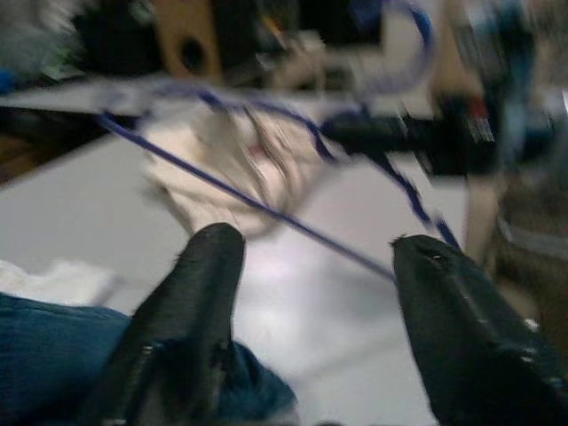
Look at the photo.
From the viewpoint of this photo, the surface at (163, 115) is 0.872 m away.
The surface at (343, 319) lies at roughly 0.310 m from the camera.
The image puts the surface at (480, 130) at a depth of 0.217 m.
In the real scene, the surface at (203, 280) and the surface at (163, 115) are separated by 0.886 m, point to point.
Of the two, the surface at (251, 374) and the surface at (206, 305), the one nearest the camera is the surface at (206, 305).
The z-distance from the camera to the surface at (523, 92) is 0.209 m.
